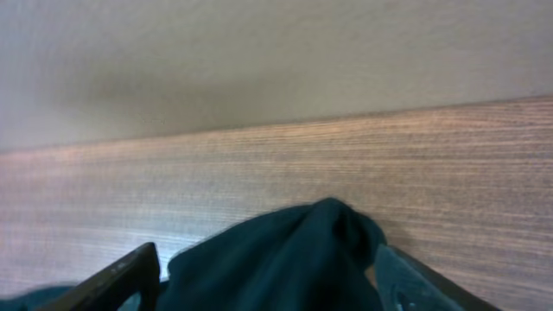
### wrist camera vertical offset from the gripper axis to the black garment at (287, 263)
Down: 5.2 cm

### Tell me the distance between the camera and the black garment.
16.0 cm

